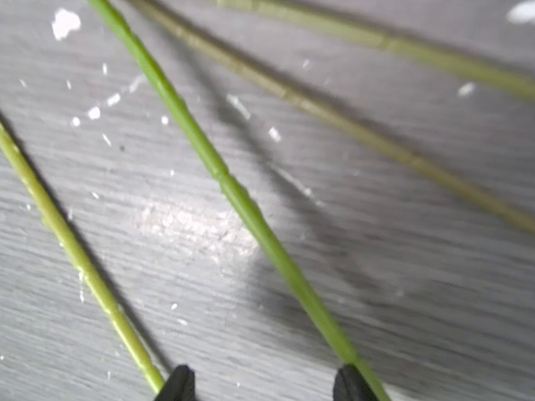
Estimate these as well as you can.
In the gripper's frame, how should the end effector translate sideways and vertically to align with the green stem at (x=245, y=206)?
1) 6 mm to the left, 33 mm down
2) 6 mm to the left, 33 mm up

2)

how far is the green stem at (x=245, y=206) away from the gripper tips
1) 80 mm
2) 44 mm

2)

